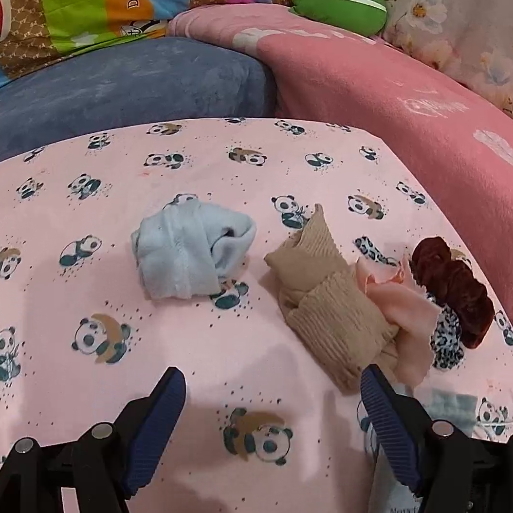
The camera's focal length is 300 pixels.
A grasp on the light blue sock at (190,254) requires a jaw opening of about 7 cm.
